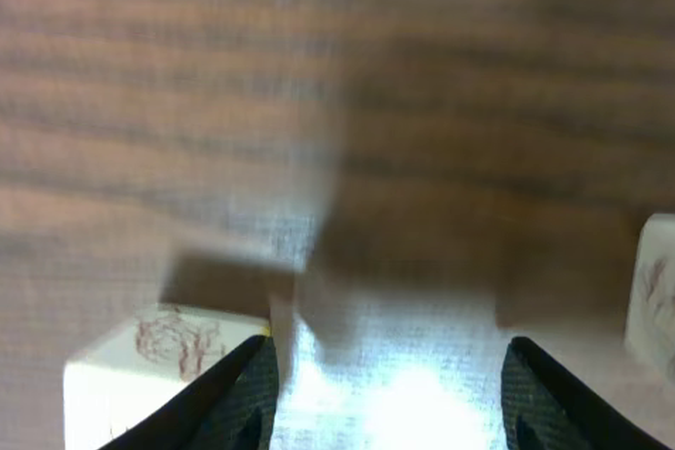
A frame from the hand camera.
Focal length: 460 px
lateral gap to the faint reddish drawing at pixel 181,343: Left by 4 cm
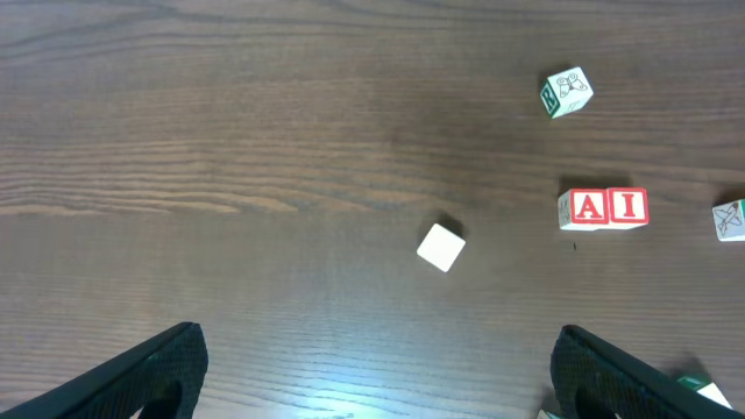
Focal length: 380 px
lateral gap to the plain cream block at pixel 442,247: Right by 6 cm
